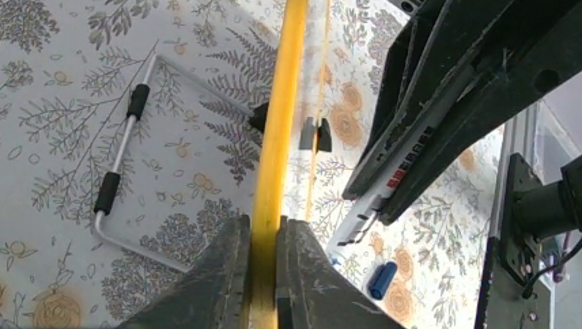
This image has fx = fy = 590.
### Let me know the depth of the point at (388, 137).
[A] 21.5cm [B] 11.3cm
A

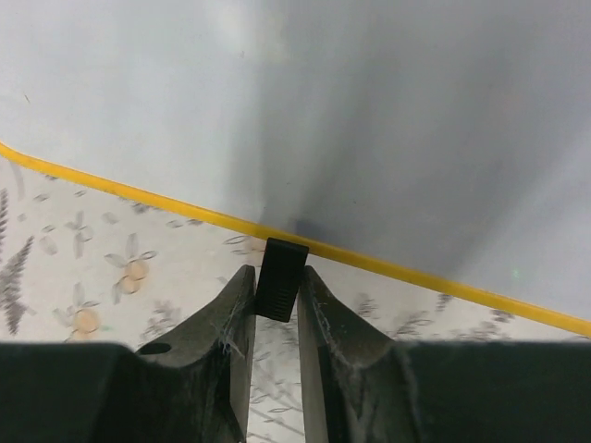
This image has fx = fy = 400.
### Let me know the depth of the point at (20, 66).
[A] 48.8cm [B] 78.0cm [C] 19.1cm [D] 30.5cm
C

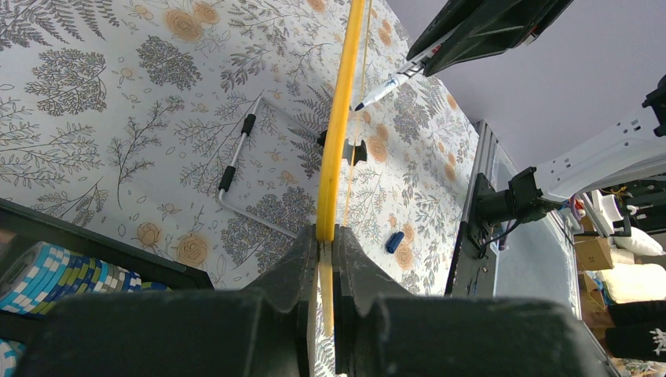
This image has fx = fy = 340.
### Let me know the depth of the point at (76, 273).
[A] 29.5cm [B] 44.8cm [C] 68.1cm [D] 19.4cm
D

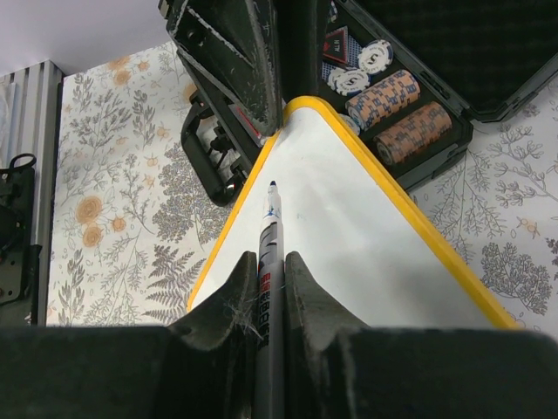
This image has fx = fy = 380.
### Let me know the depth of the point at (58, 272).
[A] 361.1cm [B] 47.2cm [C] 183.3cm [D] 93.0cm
B

